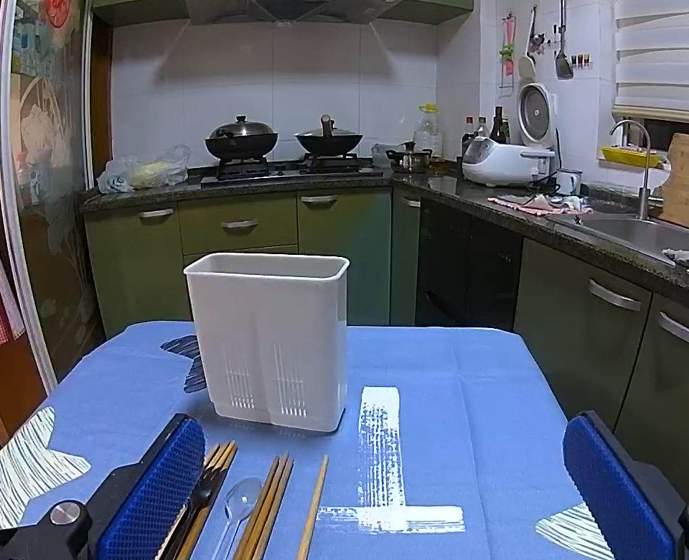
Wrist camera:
The nearer to the camera, of the spot at (253, 107) and the spot at (143, 218), is the spot at (143, 218).
The nearer to the camera, of the spot at (552, 60) and the spot at (156, 316), is the spot at (552, 60).
The nearer to the camera, of the spot at (671, 504) and the spot at (315, 121), is the spot at (671, 504).
The spot at (465, 526) sits 1.0 ft from the camera.
distance from the spot at (465, 526) to the spot at (315, 121) is roughly 7.1 ft
